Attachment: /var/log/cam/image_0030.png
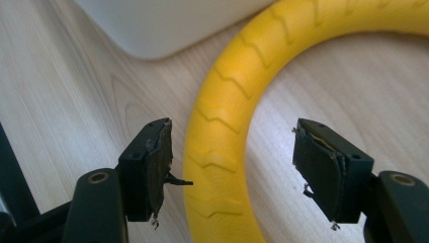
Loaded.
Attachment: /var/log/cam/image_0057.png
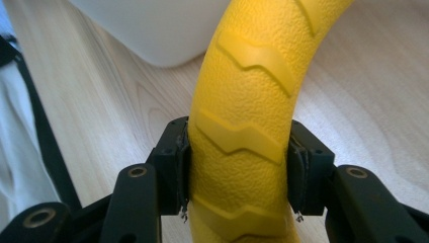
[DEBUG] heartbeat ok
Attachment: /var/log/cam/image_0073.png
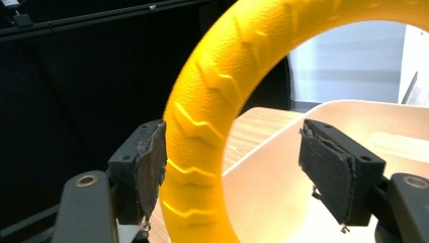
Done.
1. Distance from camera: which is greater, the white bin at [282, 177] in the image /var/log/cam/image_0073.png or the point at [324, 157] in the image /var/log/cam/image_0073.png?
the white bin at [282, 177] in the image /var/log/cam/image_0073.png
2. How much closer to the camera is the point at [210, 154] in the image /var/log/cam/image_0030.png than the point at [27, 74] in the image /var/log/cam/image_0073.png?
78.7 cm
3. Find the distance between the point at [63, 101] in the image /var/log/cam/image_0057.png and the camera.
21.9 cm
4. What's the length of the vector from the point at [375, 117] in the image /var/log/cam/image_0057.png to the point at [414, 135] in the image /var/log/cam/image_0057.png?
2.4 cm
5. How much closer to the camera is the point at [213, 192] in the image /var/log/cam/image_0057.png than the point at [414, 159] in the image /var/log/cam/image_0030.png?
8.6 cm
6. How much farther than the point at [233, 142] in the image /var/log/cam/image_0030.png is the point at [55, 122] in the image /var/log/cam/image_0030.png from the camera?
4.9 cm
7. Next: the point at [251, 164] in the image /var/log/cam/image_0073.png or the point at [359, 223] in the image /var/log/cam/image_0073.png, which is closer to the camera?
the point at [359, 223] in the image /var/log/cam/image_0073.png
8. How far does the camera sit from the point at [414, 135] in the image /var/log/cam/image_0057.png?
14.6 cm
